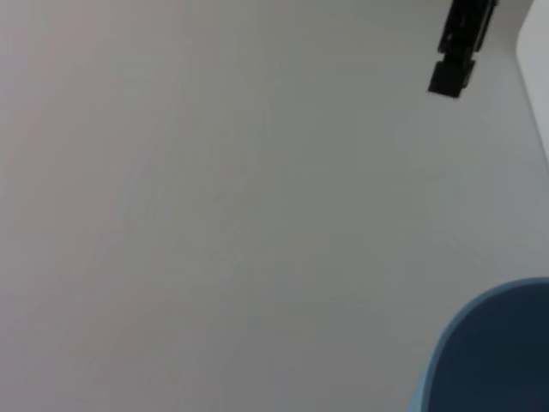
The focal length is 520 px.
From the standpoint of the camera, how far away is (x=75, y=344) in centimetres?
45.7

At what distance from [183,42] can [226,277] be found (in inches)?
13.43

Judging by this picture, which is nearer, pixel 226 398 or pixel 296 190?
pixel 226 398

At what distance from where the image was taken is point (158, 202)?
0.540 m

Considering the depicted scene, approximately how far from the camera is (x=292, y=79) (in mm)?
648

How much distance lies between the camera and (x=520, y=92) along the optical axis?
65.1 cm

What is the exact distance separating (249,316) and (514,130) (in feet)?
1.263

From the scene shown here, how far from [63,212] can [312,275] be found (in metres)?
0.258

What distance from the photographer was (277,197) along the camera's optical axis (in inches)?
21.62

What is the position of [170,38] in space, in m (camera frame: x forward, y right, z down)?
(0.682, -0.128, -0.221)

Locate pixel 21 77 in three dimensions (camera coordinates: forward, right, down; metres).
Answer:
(0.631, -0.296, -0.156)

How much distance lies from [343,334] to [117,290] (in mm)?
211

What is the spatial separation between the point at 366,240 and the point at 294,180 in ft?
0.332

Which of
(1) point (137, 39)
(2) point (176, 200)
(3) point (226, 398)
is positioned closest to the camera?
(3) point (226, 398)

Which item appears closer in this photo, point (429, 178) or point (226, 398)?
point (226, 398)

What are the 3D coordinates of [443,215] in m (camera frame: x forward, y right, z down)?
(0.546, 0.182, 0.008)

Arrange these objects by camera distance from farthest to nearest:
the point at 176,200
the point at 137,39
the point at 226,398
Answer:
the point at 137,39 > the point at 176,200 > the point at 226,398

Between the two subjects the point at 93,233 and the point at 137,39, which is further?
the point at 137,39

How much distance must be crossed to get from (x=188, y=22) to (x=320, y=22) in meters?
0.178

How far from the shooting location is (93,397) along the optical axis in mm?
436

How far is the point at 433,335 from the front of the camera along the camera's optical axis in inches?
18.57

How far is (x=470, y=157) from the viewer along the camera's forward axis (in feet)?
1.941

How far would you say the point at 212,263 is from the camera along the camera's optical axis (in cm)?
50.4
